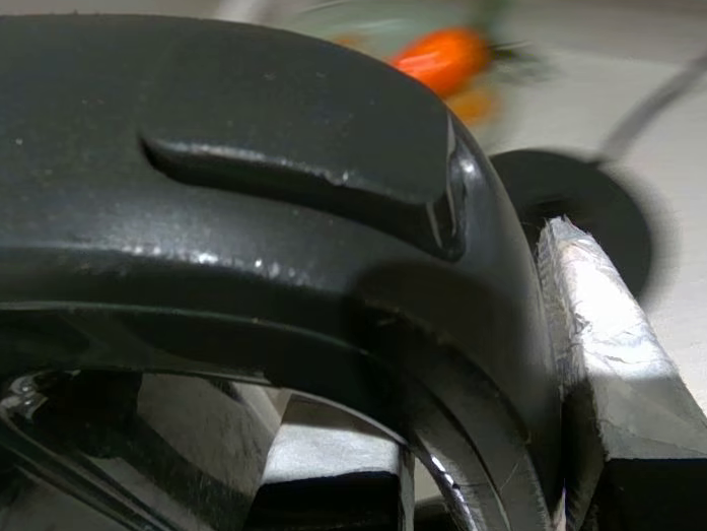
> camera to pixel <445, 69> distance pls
around 460 millimeters
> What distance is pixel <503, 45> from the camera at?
around 513 millimeters
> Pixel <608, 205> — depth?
around 415 millimeters
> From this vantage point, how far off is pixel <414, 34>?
around 506 millimeters
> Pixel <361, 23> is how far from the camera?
around 519 millimeters
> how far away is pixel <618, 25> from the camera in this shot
around 497 millimeters
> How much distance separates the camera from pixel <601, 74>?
around 496 millimeters
